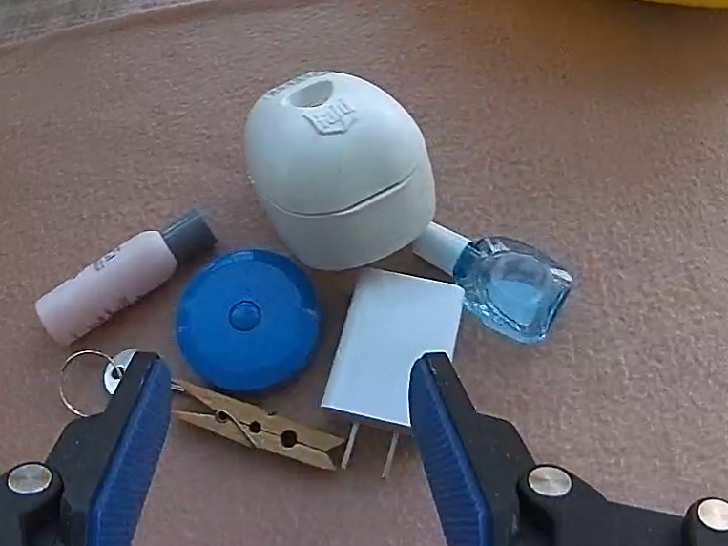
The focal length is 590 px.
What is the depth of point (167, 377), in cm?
11.1
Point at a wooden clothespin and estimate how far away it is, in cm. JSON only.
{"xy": [258, 435], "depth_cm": 17.4}
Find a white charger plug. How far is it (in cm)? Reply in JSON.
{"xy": [391, 349], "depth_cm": 16.7}
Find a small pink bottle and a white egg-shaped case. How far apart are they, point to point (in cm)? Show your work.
Small pink bottle: at (119, 283), depth ≈ 20.2 cm
White egg-shaped case: at (339, 173), depth ≈ 16.2 cm
Difference in the image plane ≈ 8.2 cm
Depth difference = 20.2 − 16.2 = 4.0 cm
Total distance = √(difference in the image plane² + depth difference²) = √(8.2² + 4.0²) = 9.1 cm
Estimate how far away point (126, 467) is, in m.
0.084
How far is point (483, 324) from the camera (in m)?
0.189
